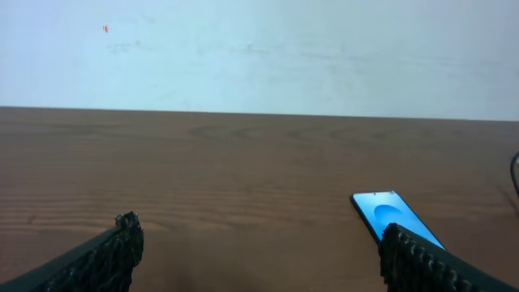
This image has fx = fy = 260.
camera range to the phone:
35.9 centimetres
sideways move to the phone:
Right 16.7 centimetres
